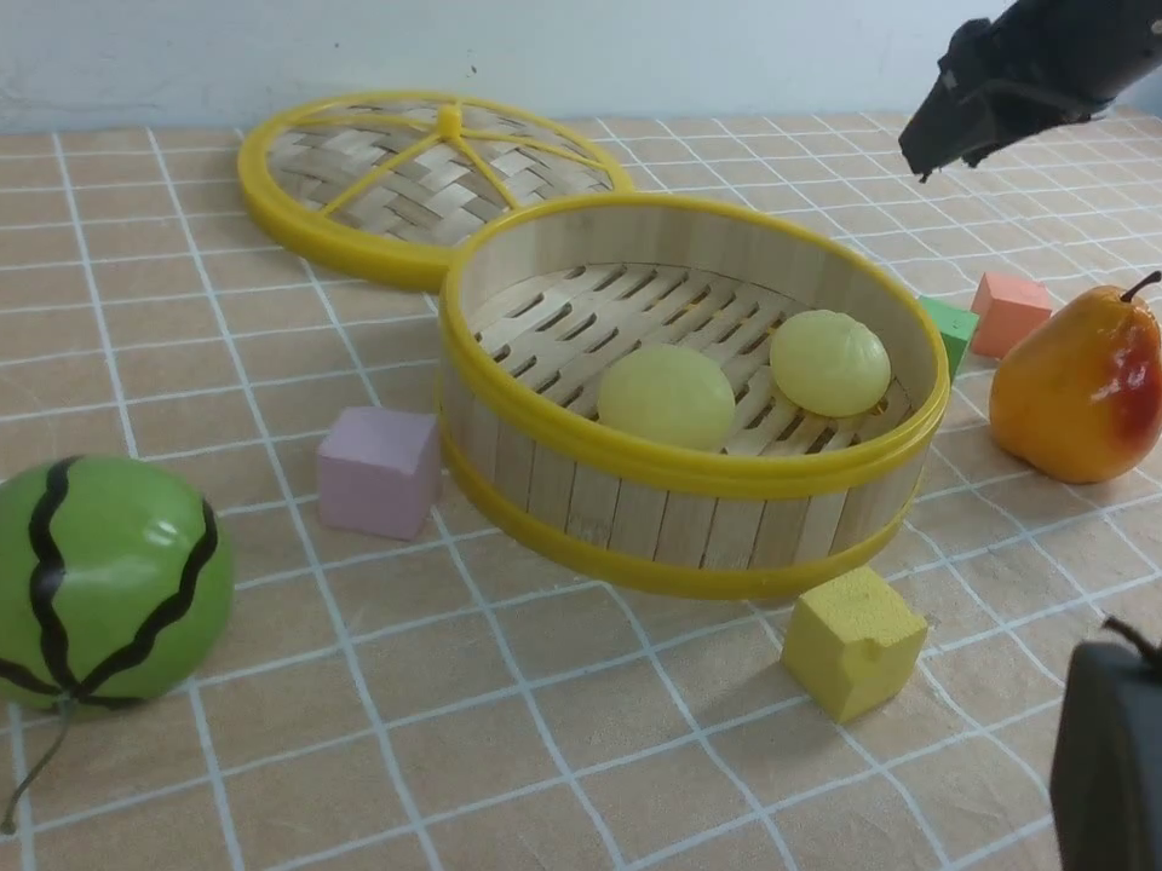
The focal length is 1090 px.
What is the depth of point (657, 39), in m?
0.80
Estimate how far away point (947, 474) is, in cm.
53.4
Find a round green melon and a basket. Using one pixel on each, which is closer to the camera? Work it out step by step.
Round green melon: at (87, 588), depth ≈ 29.1 cm
Basket: at (604, 274), depth ≈ 55.4 cm
Compare the depths: 29.1 < 55.4
Closer: round green melon
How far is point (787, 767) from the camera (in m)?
0.37
